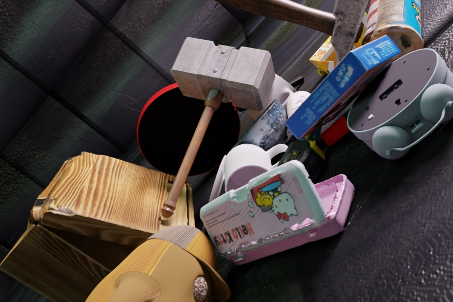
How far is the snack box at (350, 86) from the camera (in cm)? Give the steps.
Opposite edges: (291, 133), (390, 38)
True size ≈ 17.7 cm
Size in pixels = √((390 - 291)² + (133 - 38)²) = 137 px
Focal length ≈ 470 px
Distance from the camera = focal length · true size / size in pixels = 470 · 17.7 / 137 = 60.7 cm
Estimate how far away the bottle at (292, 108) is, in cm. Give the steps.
Opposite edges: (308, 91), (288, 137)
True size ≈ 7.5 cm
Size in pixels = √((308 - 288)² + (137 - 91)²) = 50 px
Distance from the camera = focal length · true size / size in pixels = 470 · 7.5 / 50 = 70.5 cm
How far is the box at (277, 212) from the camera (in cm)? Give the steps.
Opposite edges: (206, 233), (352, 185)
True size ≈ 18.1 cm
Size in pixels = √((352 - 206)² + (233 - 185)²) = 154 px
Distance from the camera = focal length · true size / size in pixels = 470 · 18.1 / 154 = 55.2 cm
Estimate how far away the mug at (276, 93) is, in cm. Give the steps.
Opposite edges: (286, 80), (254, 120)
True size ≈ 9.4 cm
Size in pixels = √((286 - 254)² + (120 - 80)²) = 51 px
Distance from the camera = focal length · true size / size in pixels = 470 · 9.4 / 51 = 86.6 cm
